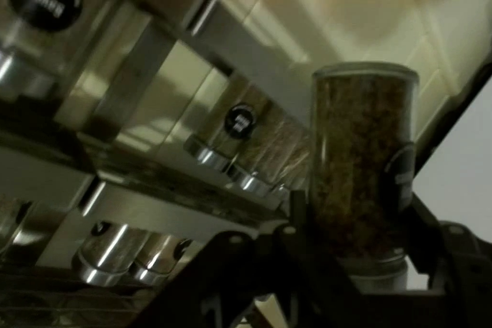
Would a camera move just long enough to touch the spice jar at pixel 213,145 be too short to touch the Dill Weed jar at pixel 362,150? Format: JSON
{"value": "no"}
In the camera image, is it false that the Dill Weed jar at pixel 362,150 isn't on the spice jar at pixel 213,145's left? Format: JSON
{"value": "no"}
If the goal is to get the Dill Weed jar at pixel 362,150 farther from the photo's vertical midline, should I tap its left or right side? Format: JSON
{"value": "left"}
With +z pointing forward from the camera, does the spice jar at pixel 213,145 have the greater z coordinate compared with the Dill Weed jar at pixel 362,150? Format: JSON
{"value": "yes"}
